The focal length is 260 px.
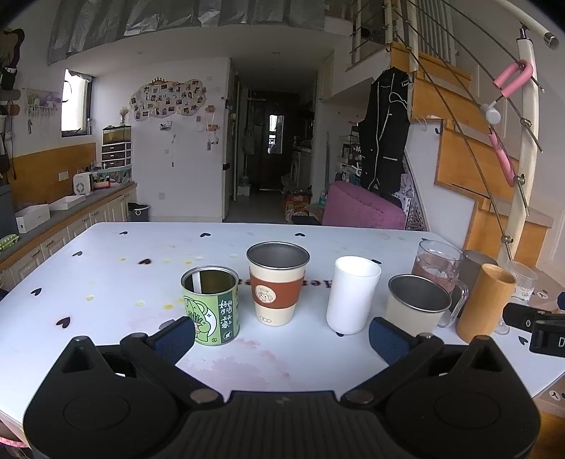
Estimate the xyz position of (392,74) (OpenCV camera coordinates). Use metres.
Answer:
(0.524, -0.868, 0.941)

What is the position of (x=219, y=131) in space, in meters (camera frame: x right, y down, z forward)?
(-0.660, -1.342, 2.510)

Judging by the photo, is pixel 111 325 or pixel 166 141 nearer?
pixel 111 325

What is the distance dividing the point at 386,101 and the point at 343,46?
1.095 meters

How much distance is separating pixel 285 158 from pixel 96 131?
3194mm

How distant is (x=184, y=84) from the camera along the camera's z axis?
2226 millimetres

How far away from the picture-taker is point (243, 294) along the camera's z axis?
0.434 metres

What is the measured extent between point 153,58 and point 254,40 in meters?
1.107

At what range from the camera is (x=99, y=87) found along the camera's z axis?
79.75 inches

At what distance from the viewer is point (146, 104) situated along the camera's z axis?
2252 millimetres

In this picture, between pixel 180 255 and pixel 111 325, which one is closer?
pixel 111 325

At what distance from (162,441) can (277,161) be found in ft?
15.835

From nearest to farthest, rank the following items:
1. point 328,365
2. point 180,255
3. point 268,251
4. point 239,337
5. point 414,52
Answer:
1. point 328,365
2. point 239,337
3. point 268,251
4. point 180,255
5. point 414,52

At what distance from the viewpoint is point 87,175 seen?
1934mm

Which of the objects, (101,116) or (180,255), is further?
(101,116)

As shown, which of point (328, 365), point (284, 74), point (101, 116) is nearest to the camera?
point (328, 365)

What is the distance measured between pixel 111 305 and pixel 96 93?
127.37 inches

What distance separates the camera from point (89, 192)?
2001 mm

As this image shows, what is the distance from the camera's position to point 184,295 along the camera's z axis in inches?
11.86

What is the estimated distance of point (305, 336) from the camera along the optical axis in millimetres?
352

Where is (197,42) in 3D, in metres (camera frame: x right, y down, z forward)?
(-0.735, -1.885, 1.632)

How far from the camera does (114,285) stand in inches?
16.31

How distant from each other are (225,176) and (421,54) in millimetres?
2361
